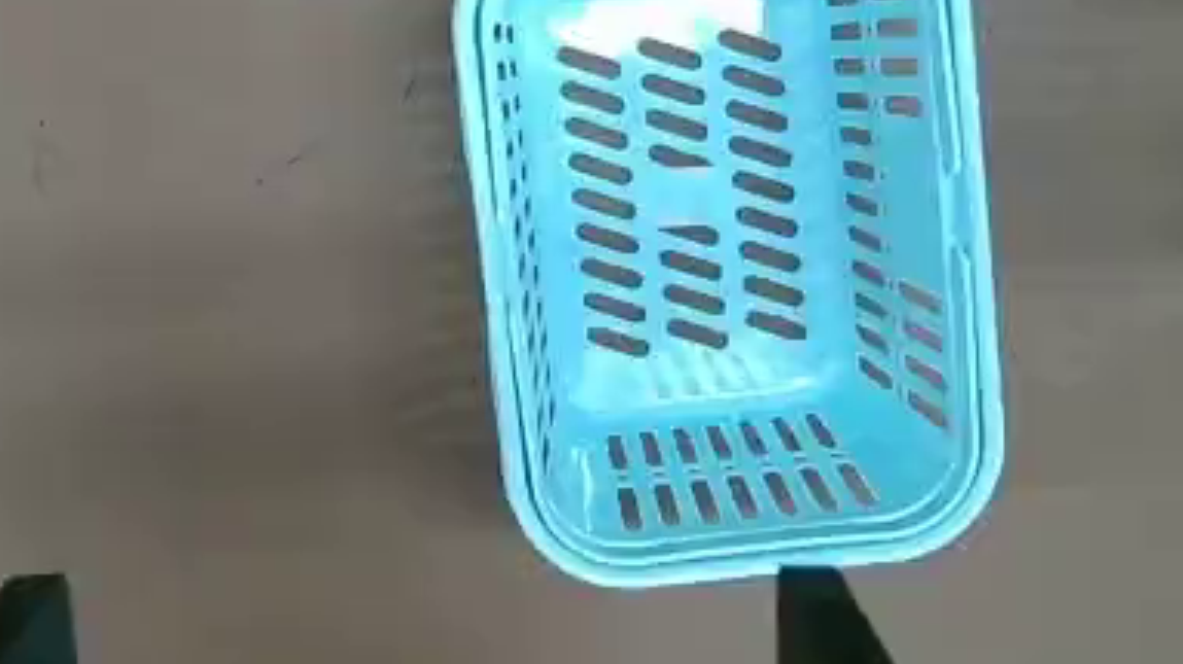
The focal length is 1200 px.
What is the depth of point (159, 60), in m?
0.621
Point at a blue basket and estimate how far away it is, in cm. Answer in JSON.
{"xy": [733, 236], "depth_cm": 61.6}
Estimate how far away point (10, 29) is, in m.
0.621
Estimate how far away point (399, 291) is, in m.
0.627
